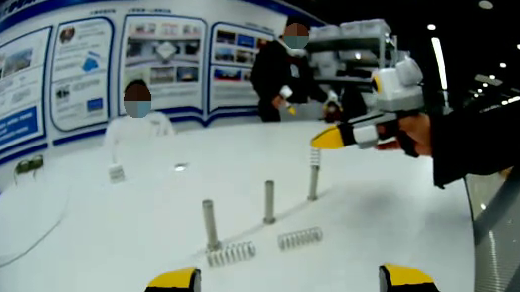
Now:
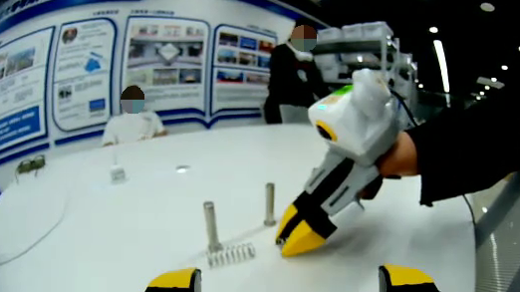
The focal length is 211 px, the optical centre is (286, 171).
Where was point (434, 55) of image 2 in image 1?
[432, 52]
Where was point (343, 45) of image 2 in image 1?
[341, 42]
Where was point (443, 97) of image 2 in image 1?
[442, 94]
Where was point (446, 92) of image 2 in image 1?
[444, 89]
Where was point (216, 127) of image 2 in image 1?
[214, 125]
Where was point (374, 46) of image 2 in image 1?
[372, 43]
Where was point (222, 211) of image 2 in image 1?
[221, 210]
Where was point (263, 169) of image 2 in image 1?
[261, 167]
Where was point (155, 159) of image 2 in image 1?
[154, 158]
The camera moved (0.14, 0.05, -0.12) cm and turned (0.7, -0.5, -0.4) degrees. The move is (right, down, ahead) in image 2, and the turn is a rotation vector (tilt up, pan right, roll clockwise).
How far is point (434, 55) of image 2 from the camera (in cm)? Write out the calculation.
Same point in image 1: (432, 52)
Lens distortion: too large to triangulate
Depth by eye ≈ 305.9 cm
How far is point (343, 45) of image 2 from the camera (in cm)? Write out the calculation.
Same point in image 1: (341, 42)
Lens distortion: too large to triangulate
Depth by eye ≈ 227.0 cm
